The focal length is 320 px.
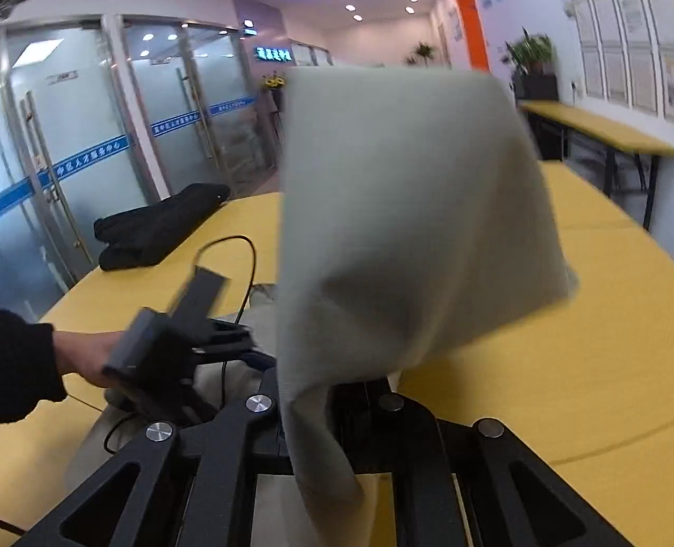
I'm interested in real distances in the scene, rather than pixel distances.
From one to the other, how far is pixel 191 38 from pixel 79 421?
373.7 cm

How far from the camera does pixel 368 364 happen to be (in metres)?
0.070

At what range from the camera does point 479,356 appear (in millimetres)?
306

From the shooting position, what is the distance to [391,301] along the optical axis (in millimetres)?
67

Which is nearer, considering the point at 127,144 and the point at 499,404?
the point at 499,404

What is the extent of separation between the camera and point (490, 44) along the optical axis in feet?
9.981

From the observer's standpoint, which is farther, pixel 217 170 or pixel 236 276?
pixel 217 170

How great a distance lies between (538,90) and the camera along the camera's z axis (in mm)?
1814

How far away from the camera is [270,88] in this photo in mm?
4158

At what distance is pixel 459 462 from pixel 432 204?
0.062 metres

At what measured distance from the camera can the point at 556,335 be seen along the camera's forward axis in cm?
29.5

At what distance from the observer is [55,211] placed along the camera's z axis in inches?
57.20

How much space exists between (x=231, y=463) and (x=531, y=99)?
271.5cm

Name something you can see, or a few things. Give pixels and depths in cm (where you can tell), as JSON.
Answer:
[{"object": "desk", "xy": [627, 331]}, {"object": "black cable", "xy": [253, 267]}, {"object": "black garment", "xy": [159, 226], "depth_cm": 72.5}]

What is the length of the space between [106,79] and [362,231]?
111.40 inches

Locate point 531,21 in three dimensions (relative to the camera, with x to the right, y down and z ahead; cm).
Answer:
(172.5, -211.8, 178.7)

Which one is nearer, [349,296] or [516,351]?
[349,296]

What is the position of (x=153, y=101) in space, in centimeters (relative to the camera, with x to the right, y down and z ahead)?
(-159.7, -149.8, 224.5)
